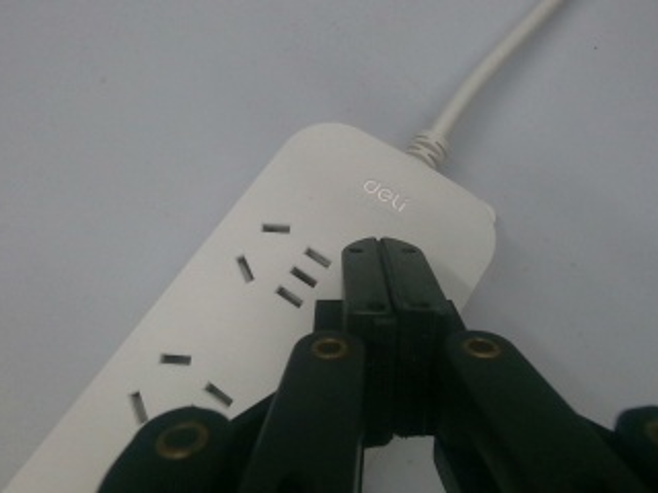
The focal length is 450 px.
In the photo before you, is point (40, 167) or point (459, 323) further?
point (40, 167)

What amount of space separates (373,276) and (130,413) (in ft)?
0.227

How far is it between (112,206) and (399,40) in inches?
5.07

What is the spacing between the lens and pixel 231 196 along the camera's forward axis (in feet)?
0.521

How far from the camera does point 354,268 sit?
0.284ft

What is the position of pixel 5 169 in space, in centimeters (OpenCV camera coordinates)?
(-11.9, -2.8, 16.4)

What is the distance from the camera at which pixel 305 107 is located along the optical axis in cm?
17.1

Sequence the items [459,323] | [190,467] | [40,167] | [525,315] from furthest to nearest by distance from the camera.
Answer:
[40,167]
[525,315]
[459,323]
[190,467]

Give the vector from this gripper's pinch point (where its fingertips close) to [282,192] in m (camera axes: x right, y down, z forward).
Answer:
(-0.022, -0.022, 0.012)

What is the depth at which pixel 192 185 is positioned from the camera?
0.161m

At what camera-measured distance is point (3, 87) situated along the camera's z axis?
176 millimetres

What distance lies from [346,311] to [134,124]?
13.5cm

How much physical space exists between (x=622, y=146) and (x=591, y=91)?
0.025 meters

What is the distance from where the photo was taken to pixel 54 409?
0.137 metres

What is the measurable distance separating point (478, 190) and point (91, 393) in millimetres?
133

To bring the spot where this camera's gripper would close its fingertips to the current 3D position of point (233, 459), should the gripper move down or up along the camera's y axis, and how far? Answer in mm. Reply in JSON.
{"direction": "down", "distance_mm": 21}

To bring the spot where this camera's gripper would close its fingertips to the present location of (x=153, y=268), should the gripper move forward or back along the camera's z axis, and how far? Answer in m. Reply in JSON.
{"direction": "forward", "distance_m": 0.038}

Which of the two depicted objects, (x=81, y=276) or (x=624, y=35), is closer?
(x=81, y=276)

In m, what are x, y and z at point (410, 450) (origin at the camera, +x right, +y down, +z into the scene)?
(0.022, 0.056, 0.123)

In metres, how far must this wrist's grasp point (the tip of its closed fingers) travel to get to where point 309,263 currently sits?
0.015

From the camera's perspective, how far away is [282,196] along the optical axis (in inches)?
4.89

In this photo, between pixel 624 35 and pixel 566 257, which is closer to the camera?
pixel 566 257

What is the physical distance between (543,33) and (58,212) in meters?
0.199

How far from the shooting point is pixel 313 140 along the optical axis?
5.11 inches

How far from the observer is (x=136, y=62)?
0.179 m

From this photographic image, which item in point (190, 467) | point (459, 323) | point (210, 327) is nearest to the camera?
point (190, 467)

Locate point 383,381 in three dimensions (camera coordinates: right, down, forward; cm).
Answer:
(0.9, 2.3, 7.6)
